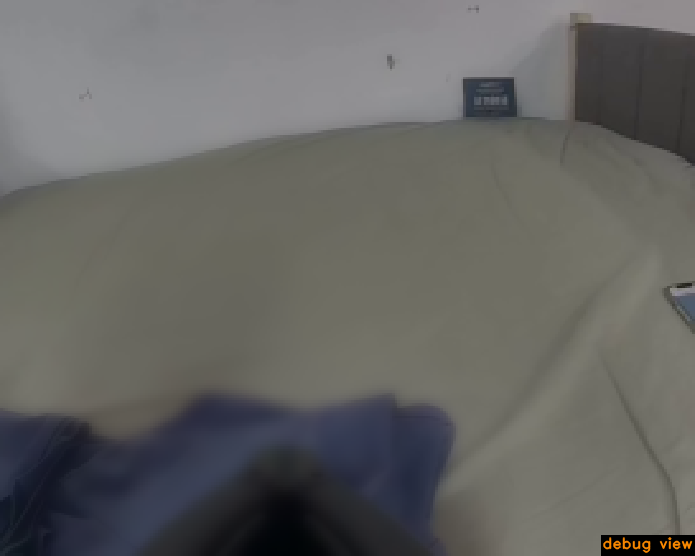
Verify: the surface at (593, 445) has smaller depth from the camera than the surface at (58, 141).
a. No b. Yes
b

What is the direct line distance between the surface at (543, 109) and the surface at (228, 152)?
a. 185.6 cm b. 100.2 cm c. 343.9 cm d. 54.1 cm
b

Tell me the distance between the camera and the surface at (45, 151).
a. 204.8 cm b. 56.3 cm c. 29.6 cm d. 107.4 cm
d

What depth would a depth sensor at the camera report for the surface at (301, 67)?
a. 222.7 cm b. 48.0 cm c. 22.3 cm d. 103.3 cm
d

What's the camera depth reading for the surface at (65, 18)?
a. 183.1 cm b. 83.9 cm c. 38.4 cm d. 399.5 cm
b

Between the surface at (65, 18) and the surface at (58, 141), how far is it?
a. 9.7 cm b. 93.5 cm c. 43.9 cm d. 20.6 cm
c

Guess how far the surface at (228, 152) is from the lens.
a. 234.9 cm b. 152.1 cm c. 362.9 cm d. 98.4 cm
d

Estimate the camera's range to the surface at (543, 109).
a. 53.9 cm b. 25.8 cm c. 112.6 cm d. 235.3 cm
c

